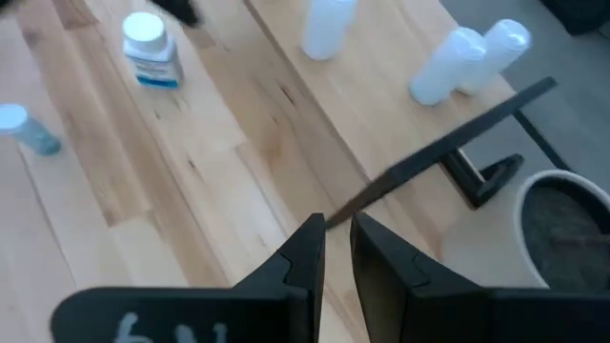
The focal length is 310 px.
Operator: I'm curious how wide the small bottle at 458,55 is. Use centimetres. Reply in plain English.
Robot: Measured across, the small bottle at 458,55 comes to 3.1 centimetres.
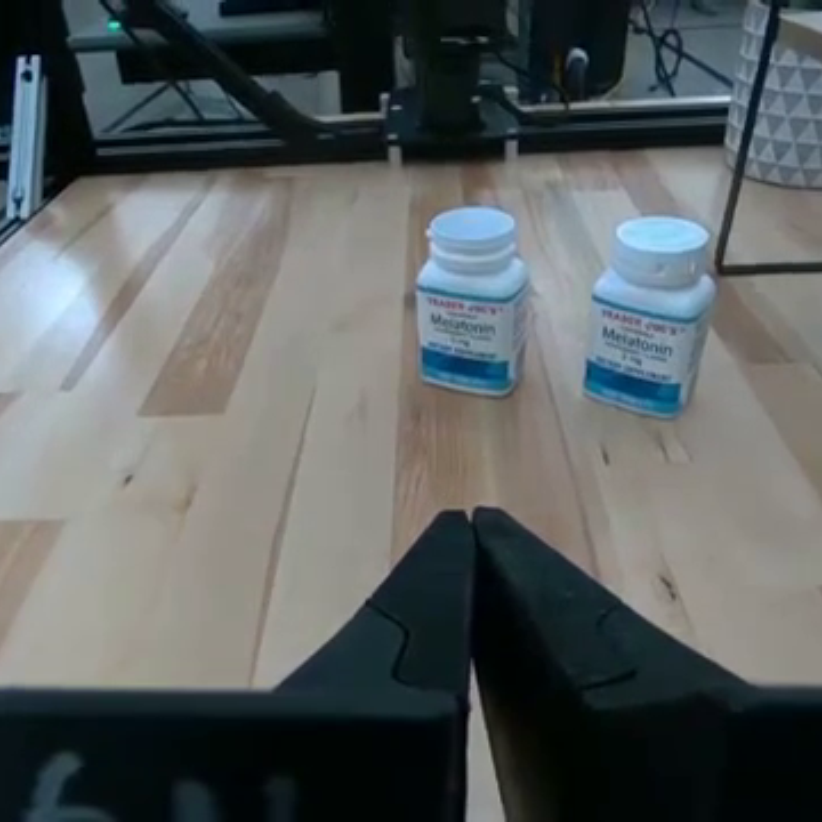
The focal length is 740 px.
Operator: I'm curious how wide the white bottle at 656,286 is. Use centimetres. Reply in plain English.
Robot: Measured across, the white bottle at 656,286 comes to 5.0 centimetres.
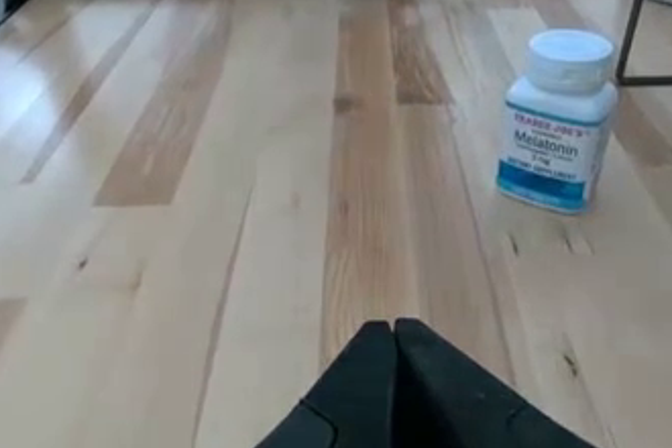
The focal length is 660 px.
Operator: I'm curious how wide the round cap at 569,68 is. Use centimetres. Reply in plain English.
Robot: Measured across, the round cap at 569,68 comes to 3.5 centimetres.
